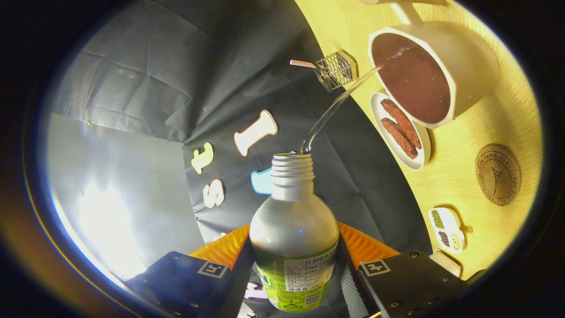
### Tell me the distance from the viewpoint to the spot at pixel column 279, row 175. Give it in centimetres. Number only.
10.3

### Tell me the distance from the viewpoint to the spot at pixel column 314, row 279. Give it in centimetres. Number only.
9.2

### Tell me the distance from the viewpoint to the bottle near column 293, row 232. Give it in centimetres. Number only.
9.0

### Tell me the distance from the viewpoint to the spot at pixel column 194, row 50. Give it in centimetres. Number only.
57.6

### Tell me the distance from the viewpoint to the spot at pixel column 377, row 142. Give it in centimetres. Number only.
53.5

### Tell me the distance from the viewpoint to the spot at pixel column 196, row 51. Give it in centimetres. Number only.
58.4

